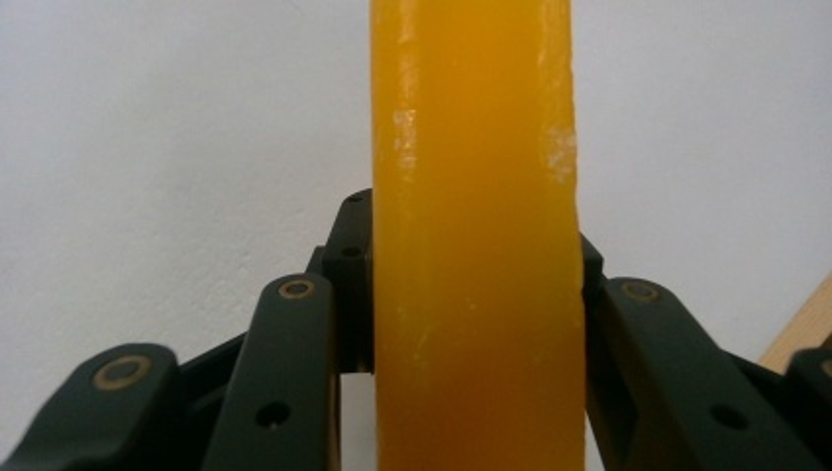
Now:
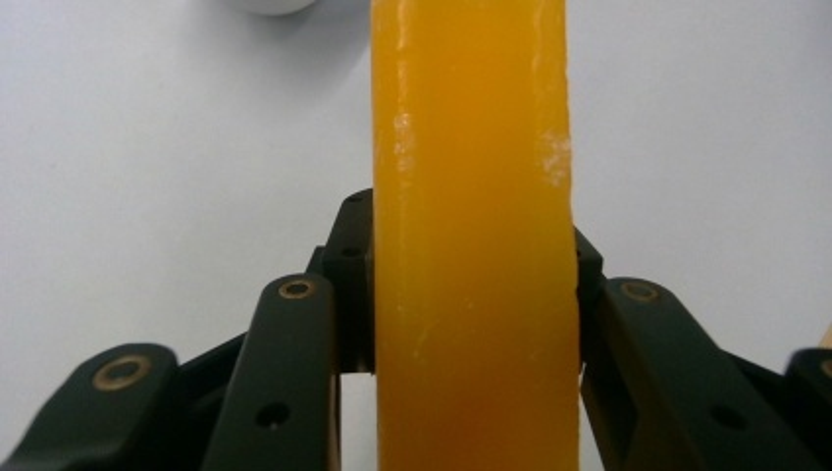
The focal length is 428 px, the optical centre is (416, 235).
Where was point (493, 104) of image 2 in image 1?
moved
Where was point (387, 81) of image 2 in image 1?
moved
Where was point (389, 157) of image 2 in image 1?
moved
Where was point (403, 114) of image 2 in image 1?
moved
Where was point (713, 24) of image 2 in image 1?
out of view
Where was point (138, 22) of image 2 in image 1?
out of view
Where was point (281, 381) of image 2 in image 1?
on the gripper
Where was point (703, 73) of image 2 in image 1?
out of view
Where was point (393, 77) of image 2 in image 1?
moved
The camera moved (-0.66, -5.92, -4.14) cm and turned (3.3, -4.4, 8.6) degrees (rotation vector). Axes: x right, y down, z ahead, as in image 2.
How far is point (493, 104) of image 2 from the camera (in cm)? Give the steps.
In image 1: it moved, so can't triangulate
Estimated depth ≈ 7.2 cm
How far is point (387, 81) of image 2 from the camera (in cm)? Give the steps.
In image 1: it moved, so can't triangulate
Estimated depth ≈ 7.3 cm
